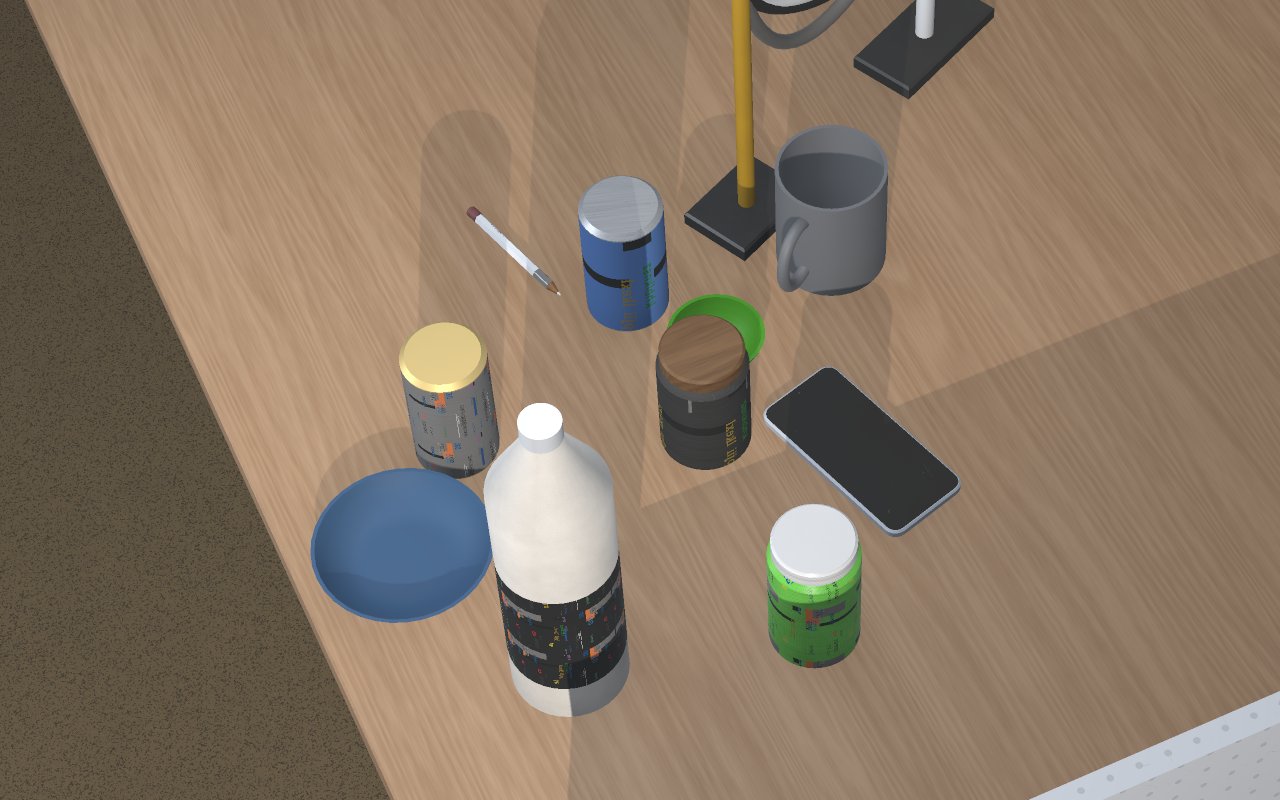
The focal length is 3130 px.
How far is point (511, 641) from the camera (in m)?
2.238
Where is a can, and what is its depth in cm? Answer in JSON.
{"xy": [450, 399], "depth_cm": 232.4}
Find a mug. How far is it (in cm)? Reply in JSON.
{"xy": [825, 235], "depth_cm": 243.9}
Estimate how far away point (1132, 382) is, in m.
2.437
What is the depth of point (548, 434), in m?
2.052
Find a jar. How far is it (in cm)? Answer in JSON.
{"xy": [814, 586], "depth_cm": 221.0}
